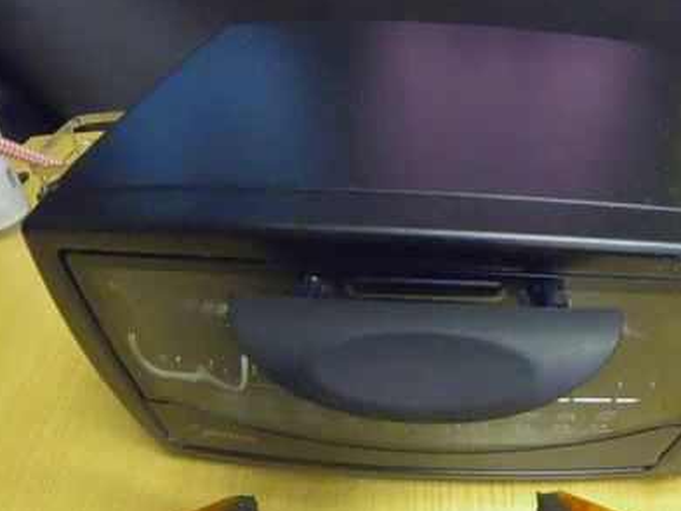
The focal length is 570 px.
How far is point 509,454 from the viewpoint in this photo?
222 mm

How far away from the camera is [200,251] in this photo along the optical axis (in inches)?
6.02

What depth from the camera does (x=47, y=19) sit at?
26.45 inches

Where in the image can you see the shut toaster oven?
[466,329]

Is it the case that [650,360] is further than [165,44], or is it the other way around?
[165,44]

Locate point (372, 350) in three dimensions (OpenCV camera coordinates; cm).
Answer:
(0.8, 2.8, 14.6)

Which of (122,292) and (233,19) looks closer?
(122,292)

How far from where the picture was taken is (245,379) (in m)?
0.198

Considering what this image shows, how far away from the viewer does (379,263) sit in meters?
0.146

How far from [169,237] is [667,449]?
0.221 metres

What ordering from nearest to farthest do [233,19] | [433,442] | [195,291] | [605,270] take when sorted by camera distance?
1. [605,270]
2. [195,291]
3. [433,442]
4. [233,19]

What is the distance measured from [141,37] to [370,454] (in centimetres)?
70.9

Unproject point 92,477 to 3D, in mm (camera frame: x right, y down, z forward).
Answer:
(-141, 138, 274)

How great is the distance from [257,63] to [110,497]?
266 millimetres

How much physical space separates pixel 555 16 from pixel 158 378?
698 millimetres

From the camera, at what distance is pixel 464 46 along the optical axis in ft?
0.862

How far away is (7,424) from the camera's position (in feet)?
0.999

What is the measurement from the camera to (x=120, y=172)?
176 mm
